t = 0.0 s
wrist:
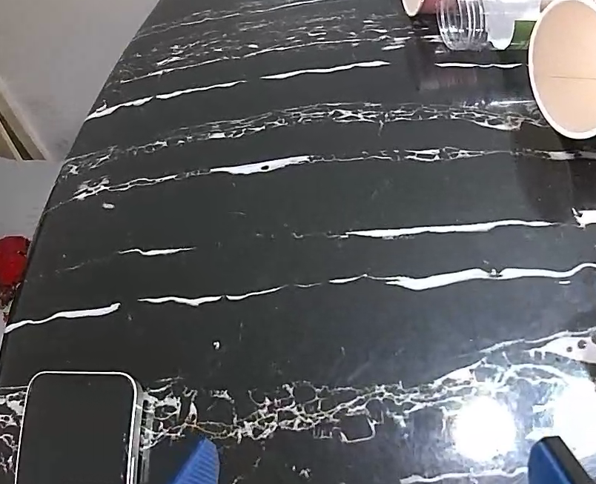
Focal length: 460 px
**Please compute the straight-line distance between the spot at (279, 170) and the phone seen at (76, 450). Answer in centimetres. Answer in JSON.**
{"estimate_cm": 18.7}

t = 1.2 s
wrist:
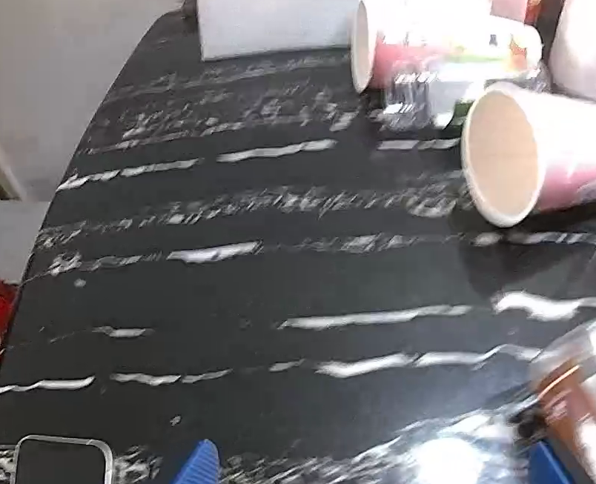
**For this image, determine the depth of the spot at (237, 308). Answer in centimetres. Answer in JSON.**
{"estimate_cm": 27.1}

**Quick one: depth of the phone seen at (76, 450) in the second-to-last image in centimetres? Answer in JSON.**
{"estimate_cm": 18.0}

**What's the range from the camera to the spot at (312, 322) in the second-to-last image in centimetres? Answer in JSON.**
{"estimate_cm": 20.5}

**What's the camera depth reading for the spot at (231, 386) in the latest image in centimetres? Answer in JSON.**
{"estimate_cm": 23.9}

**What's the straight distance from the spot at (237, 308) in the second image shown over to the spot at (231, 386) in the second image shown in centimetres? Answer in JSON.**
{"estimate_cm": 5.0}

